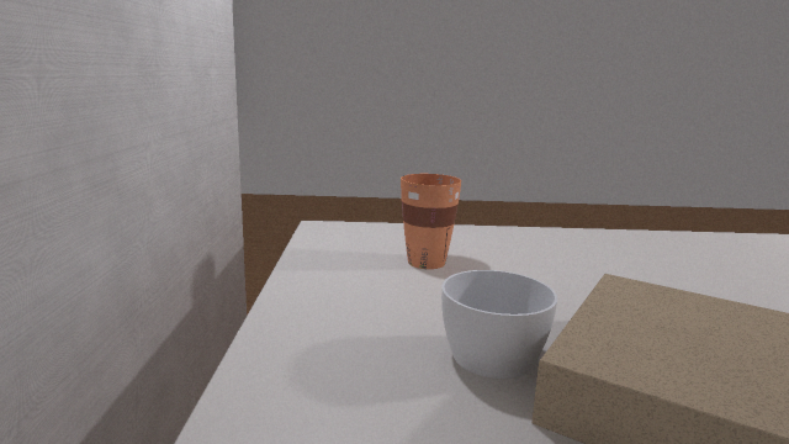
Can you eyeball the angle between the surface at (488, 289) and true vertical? 6 degrees.
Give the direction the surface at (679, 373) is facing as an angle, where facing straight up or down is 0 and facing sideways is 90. 0 degrees.
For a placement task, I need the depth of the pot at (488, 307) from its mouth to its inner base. 6.4 cm.
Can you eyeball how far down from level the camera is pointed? 16 degrees.
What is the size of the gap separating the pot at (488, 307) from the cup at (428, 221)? 16.4 cm.
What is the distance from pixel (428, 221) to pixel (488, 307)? 17.9 cm.
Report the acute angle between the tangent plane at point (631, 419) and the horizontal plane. 90 degrees.
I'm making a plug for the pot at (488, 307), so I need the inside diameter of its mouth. 9.6 cm.
